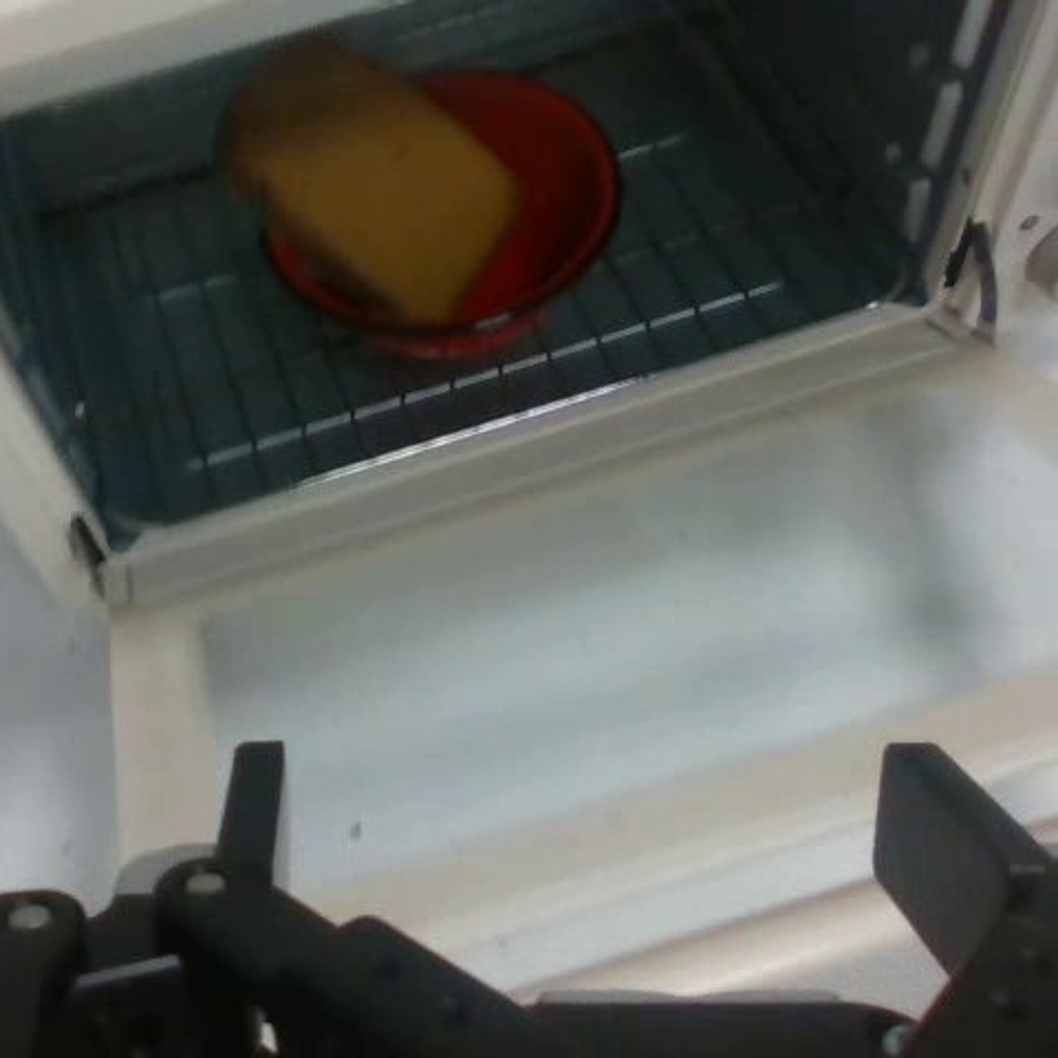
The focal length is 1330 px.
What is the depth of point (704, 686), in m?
0.58
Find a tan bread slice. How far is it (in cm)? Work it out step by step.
Pixel: (360, 166)
Endpoints: (253, 79), (479, 273)
Size in pixels = sqrt((479 - 253)^2 + (273 - 79)^2) = 298 px
Real size: about 14.0 cm
Distance from the camera = focal length * real size / size in pixels = 1330 * 14.0 / 298 = 62.5 cm
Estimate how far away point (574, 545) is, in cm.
62.6
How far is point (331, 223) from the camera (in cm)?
63.6
